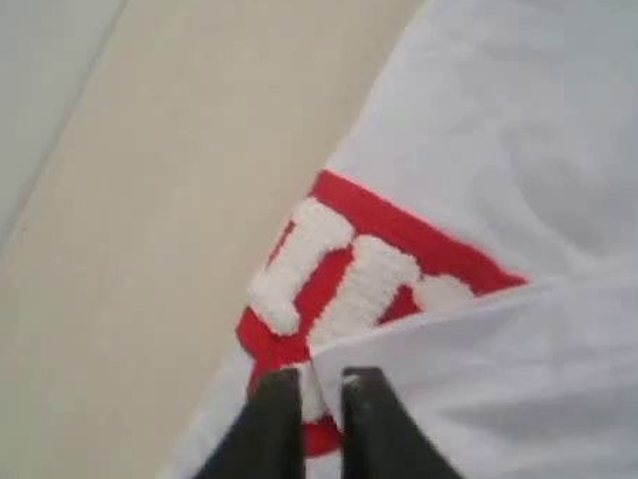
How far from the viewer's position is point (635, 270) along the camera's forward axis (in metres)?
0.19

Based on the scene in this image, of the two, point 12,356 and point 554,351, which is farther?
point 12,356

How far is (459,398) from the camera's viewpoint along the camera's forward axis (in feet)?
0.65

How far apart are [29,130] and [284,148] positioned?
166 millimetres

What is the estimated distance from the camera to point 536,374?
0.615 feet

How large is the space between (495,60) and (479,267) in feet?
0.23

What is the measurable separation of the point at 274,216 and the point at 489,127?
0.331ft

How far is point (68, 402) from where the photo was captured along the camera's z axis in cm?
32.9

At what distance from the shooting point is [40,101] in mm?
376

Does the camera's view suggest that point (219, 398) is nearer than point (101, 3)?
Yes

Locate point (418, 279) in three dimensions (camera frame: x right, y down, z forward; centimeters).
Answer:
(3.0, 1.2, 21.4)

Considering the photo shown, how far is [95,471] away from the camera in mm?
308

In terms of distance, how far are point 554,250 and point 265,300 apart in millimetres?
91

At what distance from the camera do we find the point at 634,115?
0.20 metres

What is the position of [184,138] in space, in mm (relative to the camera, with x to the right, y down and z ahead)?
(-64, -48, 330)

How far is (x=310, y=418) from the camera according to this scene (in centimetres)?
21.7

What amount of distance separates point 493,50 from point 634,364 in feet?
0.36

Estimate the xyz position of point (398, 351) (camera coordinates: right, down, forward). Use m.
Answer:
(0.023, 0.033, 0.207)

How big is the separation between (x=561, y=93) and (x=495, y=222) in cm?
4.4

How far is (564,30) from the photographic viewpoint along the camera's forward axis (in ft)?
0.71
